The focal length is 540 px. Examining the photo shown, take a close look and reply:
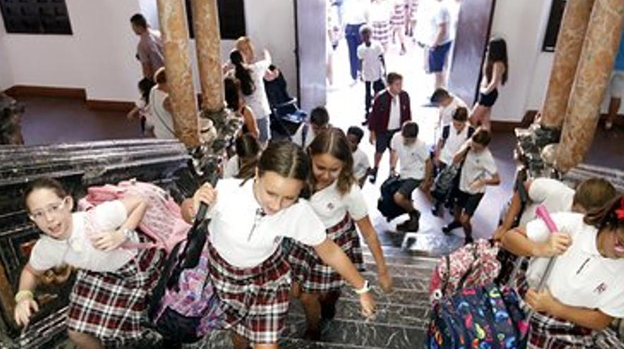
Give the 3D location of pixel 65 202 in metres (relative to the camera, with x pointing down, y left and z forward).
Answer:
(0.12, 1.04, 2.29)

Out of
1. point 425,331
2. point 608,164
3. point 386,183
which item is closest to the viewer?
point 425,331

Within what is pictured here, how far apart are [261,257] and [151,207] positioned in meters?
0.68

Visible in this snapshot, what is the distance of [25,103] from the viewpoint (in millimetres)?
9876

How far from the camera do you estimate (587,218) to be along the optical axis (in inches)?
90.7

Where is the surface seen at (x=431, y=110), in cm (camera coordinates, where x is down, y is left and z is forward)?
(-110, -207, 939)

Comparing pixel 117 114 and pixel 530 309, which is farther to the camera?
pixel 117 114

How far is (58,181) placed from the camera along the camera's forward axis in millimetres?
2826

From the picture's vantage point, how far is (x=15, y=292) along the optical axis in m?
2.73

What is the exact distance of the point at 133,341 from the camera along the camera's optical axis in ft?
10.2

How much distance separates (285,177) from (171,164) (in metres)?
2.35

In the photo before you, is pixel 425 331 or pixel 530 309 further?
pixel 425 331

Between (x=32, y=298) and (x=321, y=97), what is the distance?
7.39 meters

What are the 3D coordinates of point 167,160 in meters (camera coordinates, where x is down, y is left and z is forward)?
(-0.10, 1.10, 4.13)

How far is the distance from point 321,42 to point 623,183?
628 cm

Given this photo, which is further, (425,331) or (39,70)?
(39,70)

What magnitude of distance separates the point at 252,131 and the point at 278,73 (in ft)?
5.33

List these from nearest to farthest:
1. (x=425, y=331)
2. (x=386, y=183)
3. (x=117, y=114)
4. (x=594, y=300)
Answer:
1. (x=594, y=300)
2. (x=425, y=331)
3. (x=386, y=183)
4. (x=117, y=114)

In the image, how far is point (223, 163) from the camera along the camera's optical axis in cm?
531

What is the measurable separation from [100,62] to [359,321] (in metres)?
7.68

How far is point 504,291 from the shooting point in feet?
8.03

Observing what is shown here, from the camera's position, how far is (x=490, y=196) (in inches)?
276

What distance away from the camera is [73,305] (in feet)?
8.48
